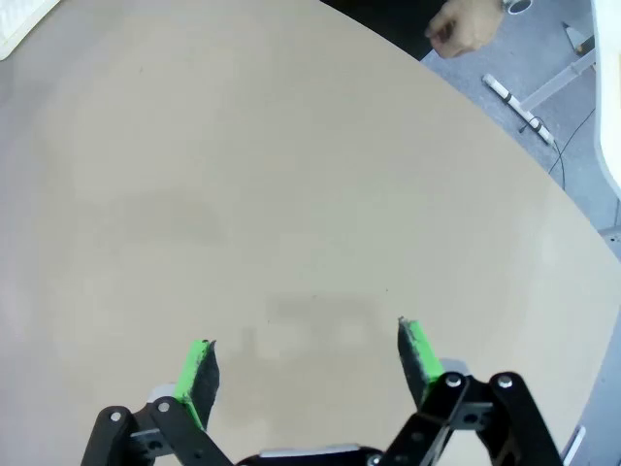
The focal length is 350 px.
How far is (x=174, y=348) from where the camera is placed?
24.8 centimetres

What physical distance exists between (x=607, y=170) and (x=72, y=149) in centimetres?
66.5

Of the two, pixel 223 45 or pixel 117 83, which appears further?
pixel 223 45

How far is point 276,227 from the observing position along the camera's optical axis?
27.4cm

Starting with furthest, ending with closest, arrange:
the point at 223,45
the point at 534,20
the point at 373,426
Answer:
1. the point at 534,20
2. the point at 223,45
3. the point at 373,426

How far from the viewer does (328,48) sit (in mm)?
306

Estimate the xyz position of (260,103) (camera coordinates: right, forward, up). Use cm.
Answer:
(-4.2, 28.6, 11.9)

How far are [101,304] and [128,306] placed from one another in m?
0.024

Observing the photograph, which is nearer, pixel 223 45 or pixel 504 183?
pixel 223 45

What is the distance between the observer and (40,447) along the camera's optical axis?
0.211 meters

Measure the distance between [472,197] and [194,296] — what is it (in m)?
0.262

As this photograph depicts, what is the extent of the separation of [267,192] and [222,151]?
0.051 m

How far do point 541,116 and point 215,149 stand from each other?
159.5cm

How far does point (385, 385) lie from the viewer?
0.889 feet

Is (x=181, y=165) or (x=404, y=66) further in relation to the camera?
(x=404, y=66)

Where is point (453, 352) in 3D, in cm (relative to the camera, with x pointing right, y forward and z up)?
(12.9, 28.4, -10.0)

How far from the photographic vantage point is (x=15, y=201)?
23.7 cm

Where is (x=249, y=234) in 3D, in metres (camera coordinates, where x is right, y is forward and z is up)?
(-0.046, 0.270, 0.005)

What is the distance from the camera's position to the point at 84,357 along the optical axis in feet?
0.767

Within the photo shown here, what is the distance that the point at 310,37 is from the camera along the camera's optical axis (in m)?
0.304

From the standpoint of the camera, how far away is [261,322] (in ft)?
0.860

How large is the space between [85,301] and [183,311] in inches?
3.35

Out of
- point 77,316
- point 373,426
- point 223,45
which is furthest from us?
point 223,45
